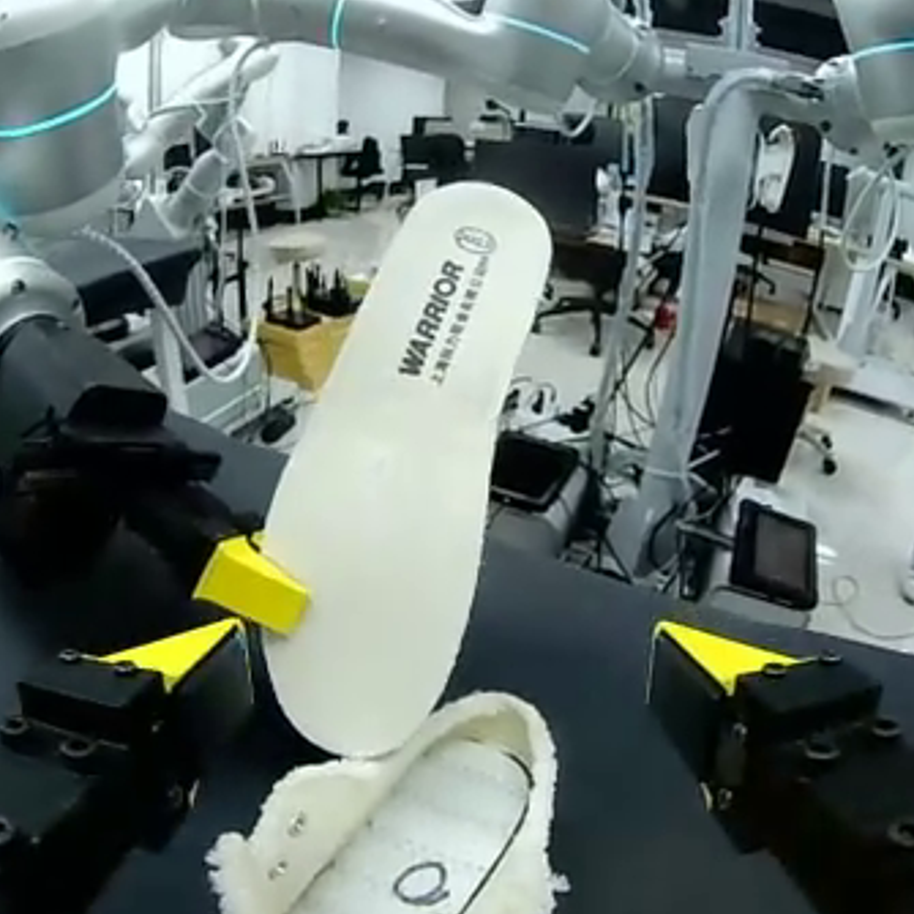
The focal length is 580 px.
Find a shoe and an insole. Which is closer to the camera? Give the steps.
Shoe: at (383, 890), depth: about 18.5 cm
Insole: at (383, 495), depth: about 21.1 cm
Depths: 18.5 < 21.1
Closer: shoe
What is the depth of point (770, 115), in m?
0.794
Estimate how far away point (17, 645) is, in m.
0.284
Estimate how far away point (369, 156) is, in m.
5.880
